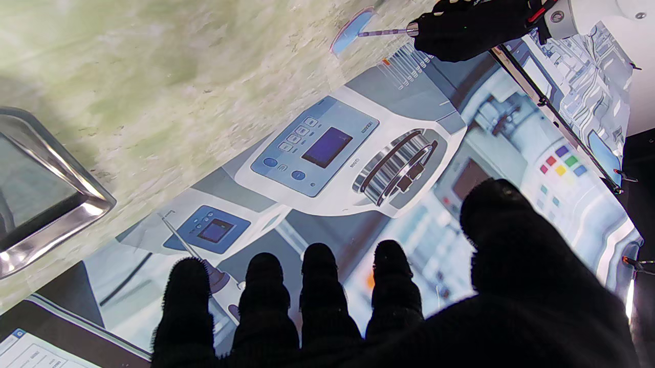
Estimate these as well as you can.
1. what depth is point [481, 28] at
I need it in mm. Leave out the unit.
334
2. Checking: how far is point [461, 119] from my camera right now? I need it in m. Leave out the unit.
0.959
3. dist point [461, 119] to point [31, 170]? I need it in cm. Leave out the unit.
104.3
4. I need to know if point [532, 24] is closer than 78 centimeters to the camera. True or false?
True
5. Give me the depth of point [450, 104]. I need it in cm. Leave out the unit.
96.3
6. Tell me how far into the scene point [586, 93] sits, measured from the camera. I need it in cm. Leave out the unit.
156.7
